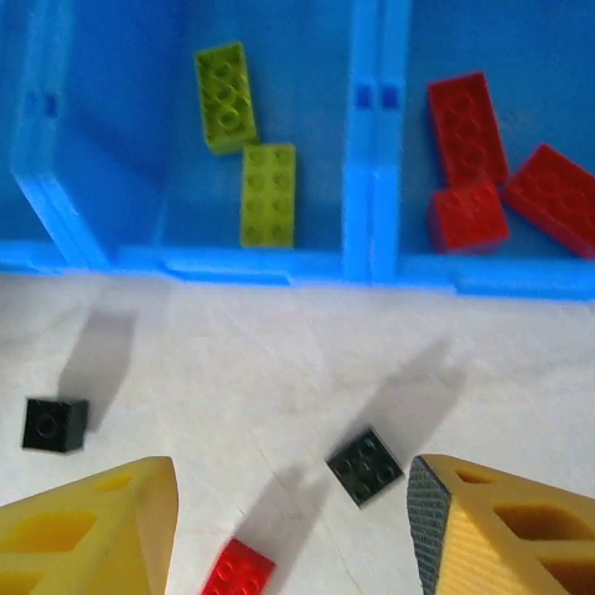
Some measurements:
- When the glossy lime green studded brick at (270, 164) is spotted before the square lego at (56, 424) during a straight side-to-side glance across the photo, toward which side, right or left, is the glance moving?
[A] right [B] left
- B
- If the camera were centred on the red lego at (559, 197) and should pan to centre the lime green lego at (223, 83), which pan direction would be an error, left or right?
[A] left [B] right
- B
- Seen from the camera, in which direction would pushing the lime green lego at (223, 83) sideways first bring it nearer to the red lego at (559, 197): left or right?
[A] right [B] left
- A
